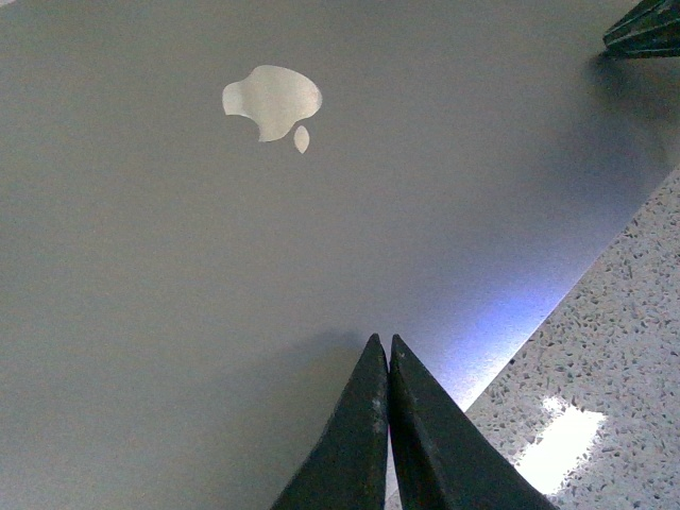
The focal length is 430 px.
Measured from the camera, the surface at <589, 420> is 16 cm away.
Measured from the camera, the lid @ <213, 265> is 12 cm away.
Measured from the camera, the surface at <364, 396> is 8 cm away.
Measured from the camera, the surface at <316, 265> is 12 cm away.
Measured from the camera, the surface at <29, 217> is 12 cm away.
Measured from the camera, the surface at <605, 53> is 17 cm away.
